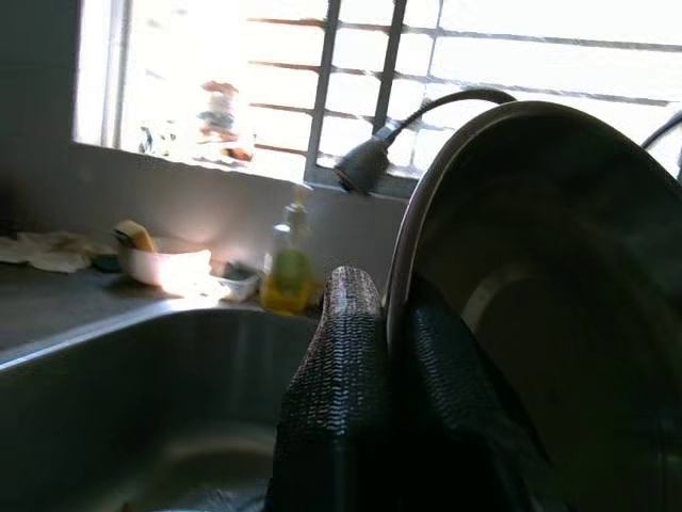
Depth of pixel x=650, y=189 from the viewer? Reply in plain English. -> About 156 mm.
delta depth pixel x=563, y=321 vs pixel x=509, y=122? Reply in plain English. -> 50 mm, approximately.
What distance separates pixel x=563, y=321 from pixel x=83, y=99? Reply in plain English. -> 933 mm or so.
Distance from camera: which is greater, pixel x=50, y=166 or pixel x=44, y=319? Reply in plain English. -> The more distant is pixel x=50, y=166.
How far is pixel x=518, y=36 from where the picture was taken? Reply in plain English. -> Looks like 744 mm.
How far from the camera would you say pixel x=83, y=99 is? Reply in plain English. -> About 823 mm.
